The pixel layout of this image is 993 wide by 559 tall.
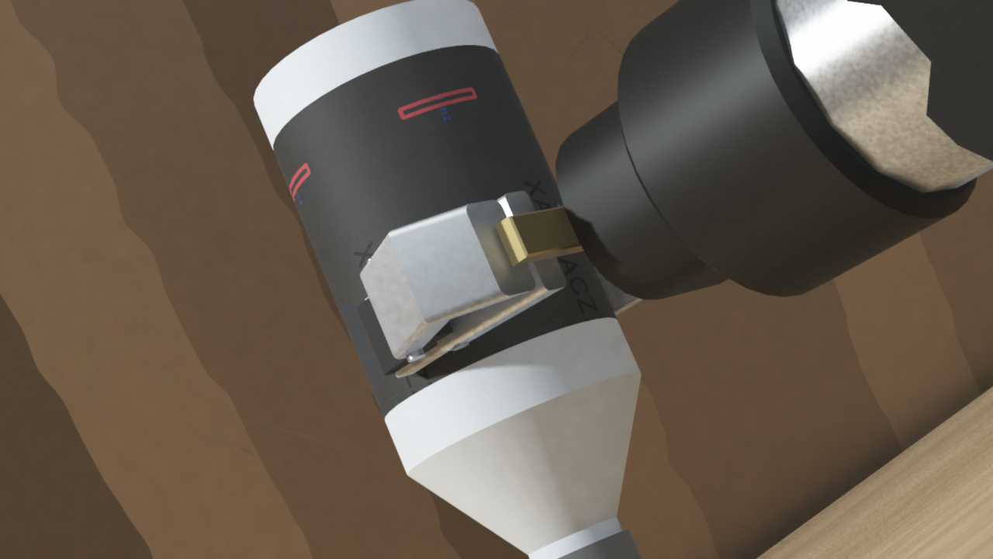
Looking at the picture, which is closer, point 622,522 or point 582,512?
point 582,512

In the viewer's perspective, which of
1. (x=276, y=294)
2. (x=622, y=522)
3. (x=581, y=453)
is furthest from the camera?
(x=622, y=522)

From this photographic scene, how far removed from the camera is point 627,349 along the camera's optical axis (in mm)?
459

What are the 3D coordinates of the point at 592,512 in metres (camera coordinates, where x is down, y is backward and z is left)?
(0.061, -0.448, -0.025)

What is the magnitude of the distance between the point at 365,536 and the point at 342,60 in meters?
0.217

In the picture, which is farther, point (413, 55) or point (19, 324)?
point (19, 324)

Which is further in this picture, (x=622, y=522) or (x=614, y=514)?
(x=622, y=522)

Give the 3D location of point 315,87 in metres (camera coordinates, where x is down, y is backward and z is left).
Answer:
(-0.051, -0.455, 0.048)

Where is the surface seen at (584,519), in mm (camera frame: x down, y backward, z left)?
(63, -447, -23)

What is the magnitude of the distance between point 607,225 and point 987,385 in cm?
39.0

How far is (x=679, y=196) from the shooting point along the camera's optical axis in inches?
14.66

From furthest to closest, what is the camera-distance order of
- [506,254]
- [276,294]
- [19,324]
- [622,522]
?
[622,522] → [276,294] → [19,324] → [506,254]

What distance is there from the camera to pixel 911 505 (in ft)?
2.181

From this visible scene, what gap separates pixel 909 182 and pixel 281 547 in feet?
1.015

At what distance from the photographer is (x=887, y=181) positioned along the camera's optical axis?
1.164ft

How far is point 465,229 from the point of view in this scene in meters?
0.391

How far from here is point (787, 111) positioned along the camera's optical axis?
34.9 cm

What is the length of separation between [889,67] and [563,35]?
29.4cm

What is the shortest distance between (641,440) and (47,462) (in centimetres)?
22.6

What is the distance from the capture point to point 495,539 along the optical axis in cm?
63.3

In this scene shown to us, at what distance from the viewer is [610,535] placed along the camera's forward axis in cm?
45.1

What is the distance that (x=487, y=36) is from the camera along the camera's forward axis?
18.74 inches

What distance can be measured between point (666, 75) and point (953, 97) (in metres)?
0.066
